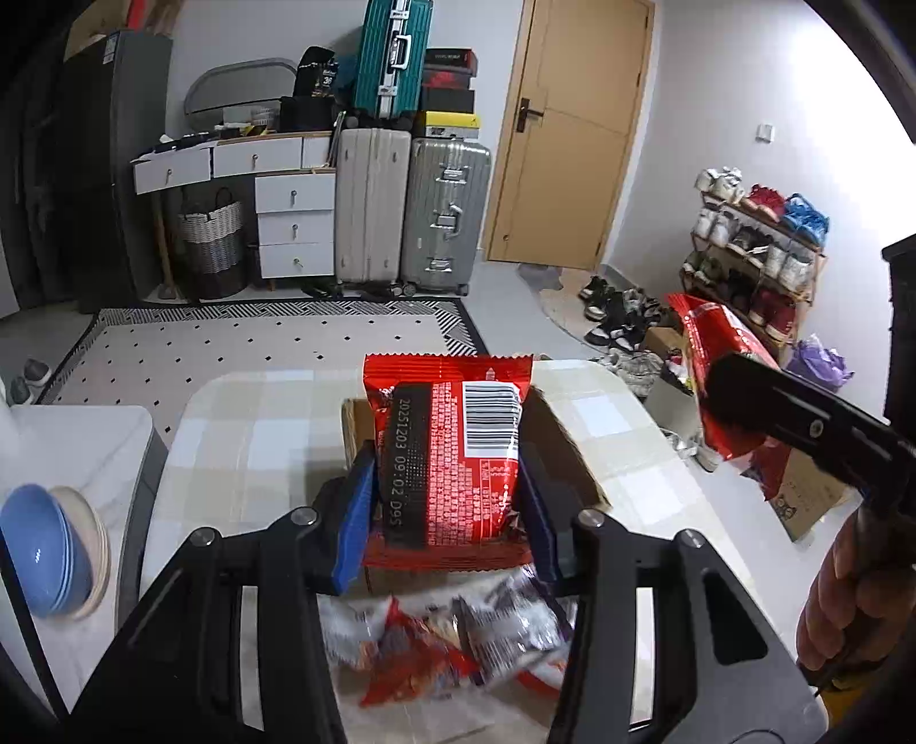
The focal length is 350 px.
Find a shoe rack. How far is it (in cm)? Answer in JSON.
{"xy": [730, 259], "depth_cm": 133.7}
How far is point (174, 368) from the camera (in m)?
1.075
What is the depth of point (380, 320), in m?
1.515
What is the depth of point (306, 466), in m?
0.398
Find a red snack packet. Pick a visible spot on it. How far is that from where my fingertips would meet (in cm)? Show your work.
Where the fingertips would meet: at (448, 452), depth ≈ 13.1 cm
Red snack packet: at (446, 414), depth ≈ 10.5 cm
Forward = object depth − fingertip depth = 10.5 − 13.1 = -2.6 cm
Right of the fingertips ≈ -0.1 cm
Down from the fingertips ≈ -1.9 cm
Straight-line distance = √(forward² + right² + down²) = √((-2.6)² + (-0.1)² + (-1.9)²) = 3.2 cm
